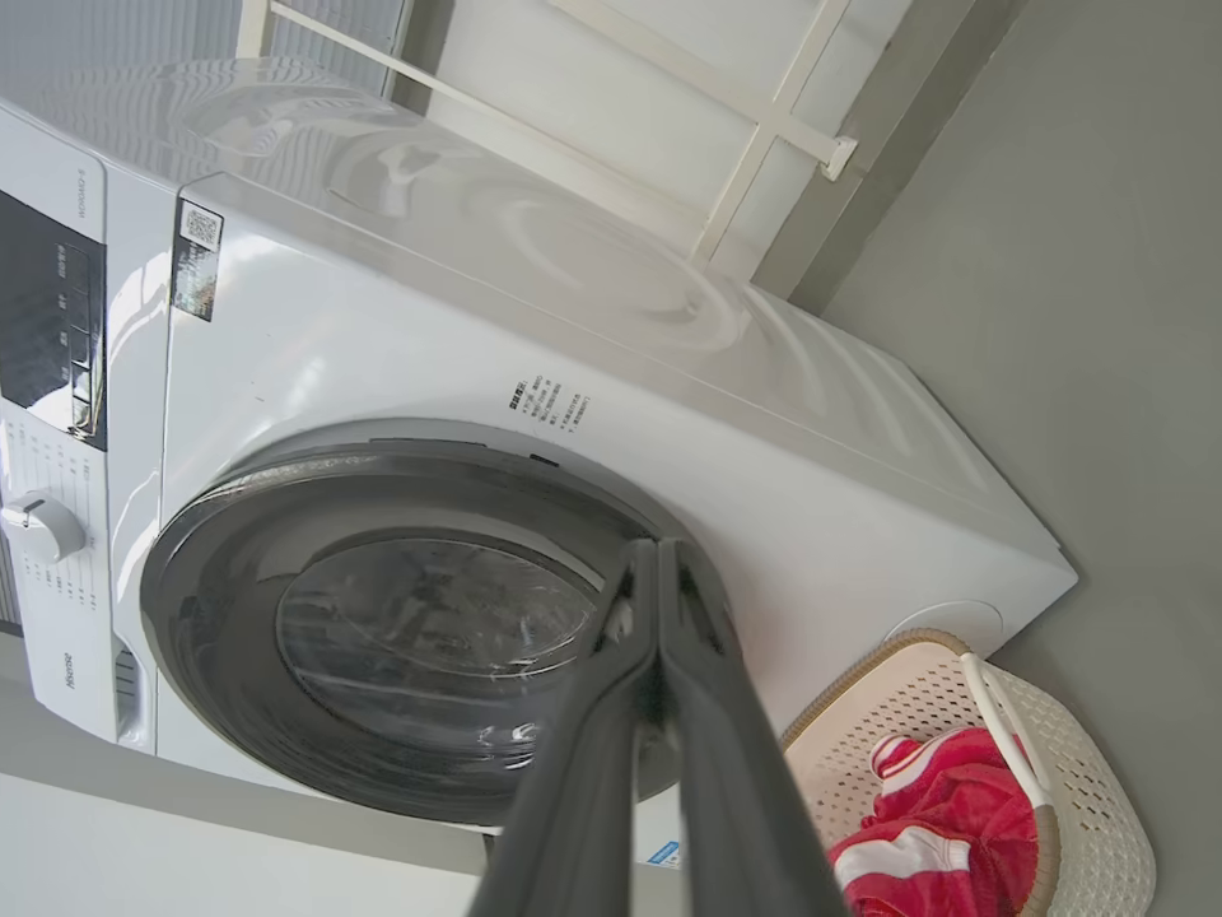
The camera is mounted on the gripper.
- Would shoving the basket near column 923, row 689 rightward bring it closer to the middle of the picture?
(A) yes (B) no
- (B)
- Is more or less of the knob found on the photo's right half than on its left half?
(A) less (B) more
- (A)
